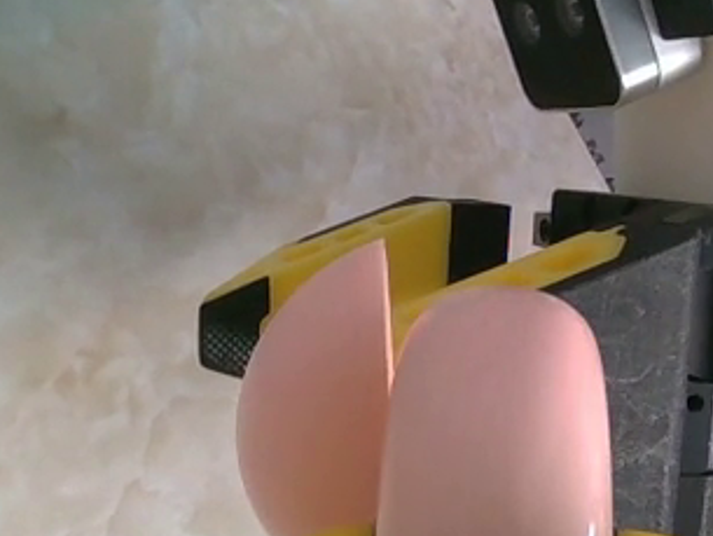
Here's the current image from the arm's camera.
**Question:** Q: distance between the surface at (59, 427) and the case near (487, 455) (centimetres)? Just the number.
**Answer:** 23.9

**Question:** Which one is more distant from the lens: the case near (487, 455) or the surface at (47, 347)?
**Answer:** surface at (47, 347)

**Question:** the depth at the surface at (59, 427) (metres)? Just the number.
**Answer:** 0.289

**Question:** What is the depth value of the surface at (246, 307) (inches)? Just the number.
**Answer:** 7.7

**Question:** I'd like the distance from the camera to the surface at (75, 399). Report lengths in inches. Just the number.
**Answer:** 11.6

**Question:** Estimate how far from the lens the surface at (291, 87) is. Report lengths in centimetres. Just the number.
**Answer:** 42.2

